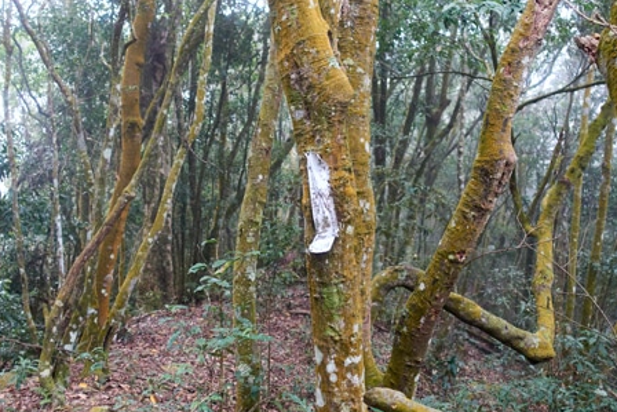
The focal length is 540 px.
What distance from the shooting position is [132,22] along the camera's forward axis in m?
6.77

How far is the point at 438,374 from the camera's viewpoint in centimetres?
648

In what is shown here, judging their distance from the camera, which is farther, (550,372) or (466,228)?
(550,372)

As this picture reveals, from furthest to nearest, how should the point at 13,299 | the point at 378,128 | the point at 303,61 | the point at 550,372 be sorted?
the point at 378,128 > the point at 13,299 > the point at 550,372 > the point at 303,61

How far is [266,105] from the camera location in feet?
14.9

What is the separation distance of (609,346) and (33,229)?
8543 mm

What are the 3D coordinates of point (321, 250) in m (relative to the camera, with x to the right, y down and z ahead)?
(0.05, 0.17, 2.07)

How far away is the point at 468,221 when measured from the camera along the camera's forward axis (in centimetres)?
284

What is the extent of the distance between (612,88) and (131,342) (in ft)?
25.3

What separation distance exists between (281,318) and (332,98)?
23.2ft

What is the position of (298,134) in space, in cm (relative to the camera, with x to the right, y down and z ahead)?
(-4, -29, 213)

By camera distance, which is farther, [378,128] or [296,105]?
[378,128]

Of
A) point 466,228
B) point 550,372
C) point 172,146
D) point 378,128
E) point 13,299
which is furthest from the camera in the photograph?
point 172,146

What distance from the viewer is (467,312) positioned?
3288mm

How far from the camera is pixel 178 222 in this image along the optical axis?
12590 mm

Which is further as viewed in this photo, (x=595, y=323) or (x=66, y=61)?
(x=66, y=61)

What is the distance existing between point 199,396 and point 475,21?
398 centimetres

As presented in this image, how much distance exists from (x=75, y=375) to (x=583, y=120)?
7.99m

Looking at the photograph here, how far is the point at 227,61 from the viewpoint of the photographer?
11.1m

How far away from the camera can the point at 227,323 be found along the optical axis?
4.59 m

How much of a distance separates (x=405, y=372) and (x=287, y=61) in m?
1.85

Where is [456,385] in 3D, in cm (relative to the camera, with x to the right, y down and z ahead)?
(172, 208, 643)

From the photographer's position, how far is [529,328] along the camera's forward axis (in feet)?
34.7
